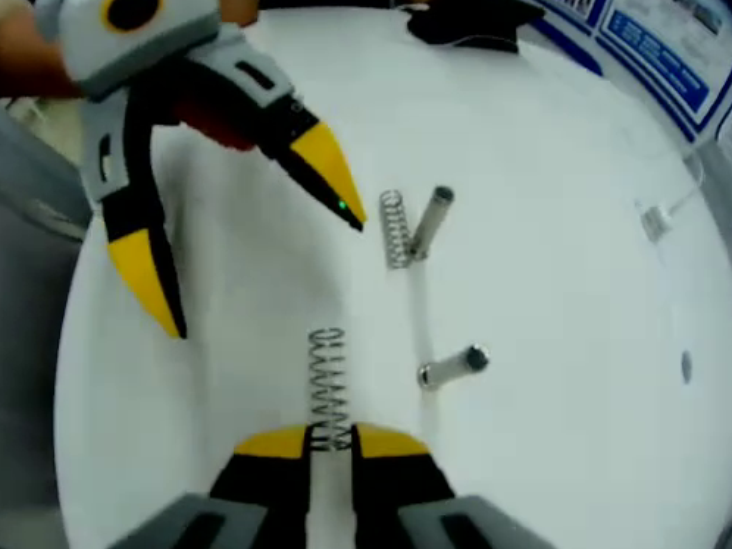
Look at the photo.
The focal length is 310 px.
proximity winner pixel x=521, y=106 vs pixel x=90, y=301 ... pixel x=90, y=301
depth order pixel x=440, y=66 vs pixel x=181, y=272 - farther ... pixel x=440, y=66
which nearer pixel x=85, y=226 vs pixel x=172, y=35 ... pixel x=172, y=35
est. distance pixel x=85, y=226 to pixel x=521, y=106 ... 497 mm
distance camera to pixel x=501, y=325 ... 184 mm
